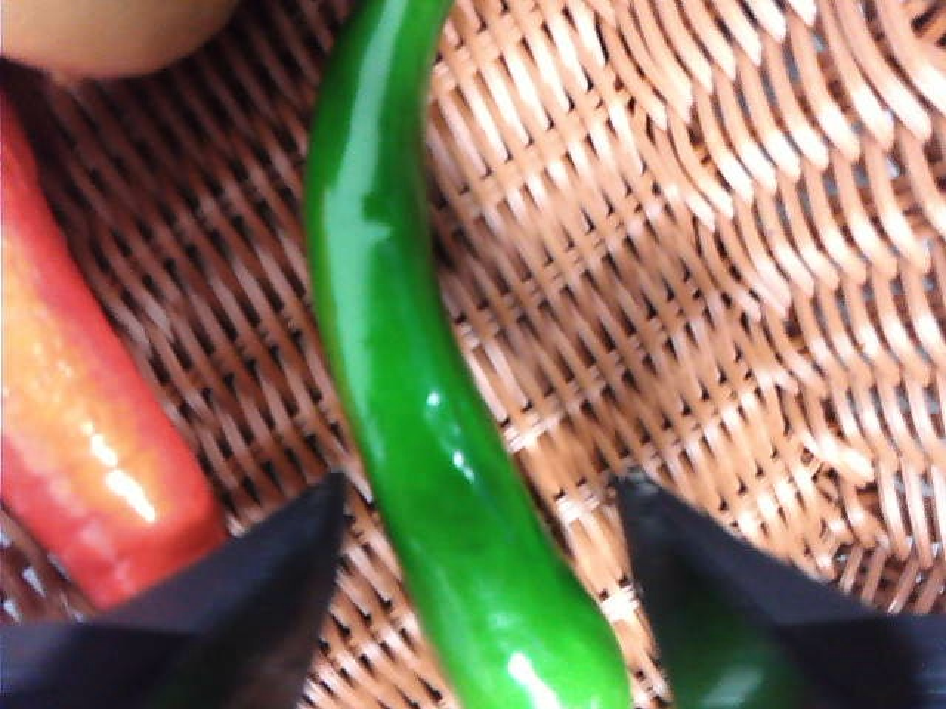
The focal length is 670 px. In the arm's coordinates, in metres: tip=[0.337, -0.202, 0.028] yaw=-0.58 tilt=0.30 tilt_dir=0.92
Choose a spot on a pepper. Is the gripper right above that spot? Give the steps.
Pepper: pixel (407, 368)
Going straight down, the gripper lands at: (483, 490)
Offset right in the image: about -0.013 m
Offset up in the image: about 0.026 m
Image right, in the arm's axes = (cos(yaw), sin(yaw)) = (cos(-0.58), sin(-0.58)) = (0.836, -0.548)
Image up, in the arm's axes = (-sin(yaw), cos(yaw)) = (0.548, 0.836)
Move = offset right * image right + offset up * image up = -0.013 * (0.836, -0.548) + 0.026 * (0.548, 0.836) = (0.003, 0.029) m
Target = tip + move = (0.337, -0.202) + (0.003, 0.029) = (0.340, -0.173) m
Distance to move = sqrt(0.003^2 + 0.029^2) = 0.029 m
Lined up (within 0.02 m)? 0.029 >= 0.02, so no
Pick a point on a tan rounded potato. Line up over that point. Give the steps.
Tan rounded potato: pixel (102, 24)
Going straight down, the gripper lands at: (483, 490)
Offset right in the image: about -0.050 m
Offset up in the image: about 0.075 m
Image right, in the arm's axes = (cos(yaw), sin(yaw)) = (cos(-0.58), sin(-0.58)) = (0.836, -0.548)
Image up, in the arm's axes = (-sin(yaw), cos(yaw)) = (0.548, 0.836)
Move = offset right * image right + offset up * image up = -0.050 * (0.836, -0.548) + 0.075 * (0.548, 0.836) = (-0.001, 0.090) m
Target = tip + move = (0.337, -0.202) + (-0.001, 0.090) = (0.336, -0.112) m
Distance to move = sqrt((-0.001)^2 + 0.090^2) = 0.090 m
Lined up to begin with (within 0.02 m)? 0.090 >= 0.02, so no
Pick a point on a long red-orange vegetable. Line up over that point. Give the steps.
Long red-orange vegetable: pixel (74, 412)
Going straight down, the gripper lands at: (483, 490)
Offset right in the image: about -0.064 m
Offset up in the image: about 0.020 m
Image right, in the arm's axes = (cos(yaw), sin(yaw)) = (cos(-0.58), sin(-0.58)) = (0.836, -0.548)
Image up, in the arm's axes = (-sin(yaw), cos(yaw)) = (0.548, 0.836)
Move = offset right * image right + offset up * image up = -0.064 * (0.836, -0.548) + 0.020 * (0.548, 0.836) = (-0.043, 0.052) m
Target = tip + move = (0.337, -0.202) + (-0.043, 0.052) = (0.294, -0.150) m
Distance to move = sqrt((-0.043)^2 + 0.052^2) = 0.067 m
Lined up to begin with (within 0.02 m)? 0.067 >= 0.02, so no
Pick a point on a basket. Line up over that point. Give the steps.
Basket: pixel (710, 268)
Going straight down, the gripper lands at: (483, 490)
Offset right in the image: about 0.046 m
Offset up in the image: about 0.045 m
Image right, in the arm's axes = (cos(yaw), sin(yaw)) = (cos(-0.58), sin(-0.58)) = (0.836, -0.548)
Image up, in the arm's axes = (-sin(yaw), cos(yaw)) = (0.548, 0.836)
Move = offset right * image right + offset up * image up = 0.046 * (0.836, -0.548) + 0.045 * (0.548, 0.836) = (0.063, 0.012) m
Target = tip + move = (0.337, -0.202) + (0.063, 0.012) = (0.400, -0.190) m
Distance to move = sqrt(0.063^2 + 0.012^2) = 0.064 m
Lined up to begin with (within 0.02 m)? 0.064 >= 0.02, so no
